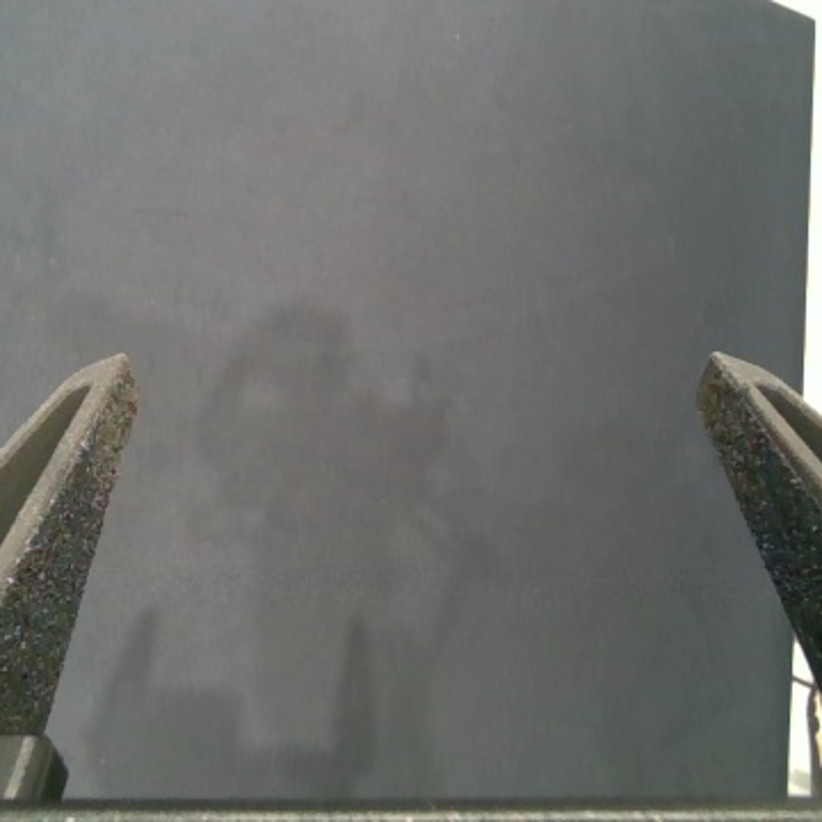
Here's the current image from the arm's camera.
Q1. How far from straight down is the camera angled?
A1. 25°

